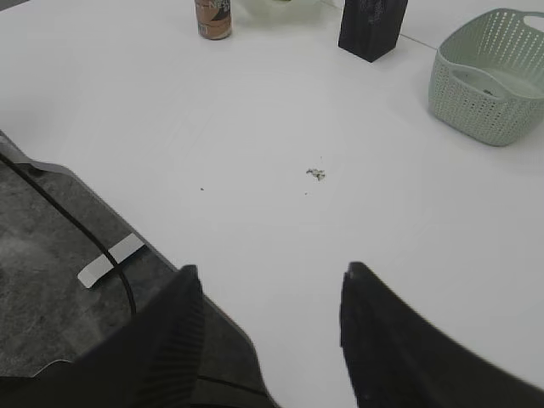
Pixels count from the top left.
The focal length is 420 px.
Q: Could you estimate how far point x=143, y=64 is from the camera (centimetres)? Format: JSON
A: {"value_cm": 67.0}
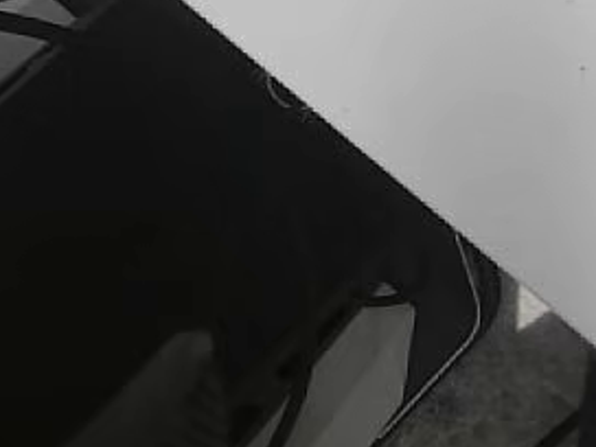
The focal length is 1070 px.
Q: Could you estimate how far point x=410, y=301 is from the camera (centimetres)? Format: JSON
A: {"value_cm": 90.4}
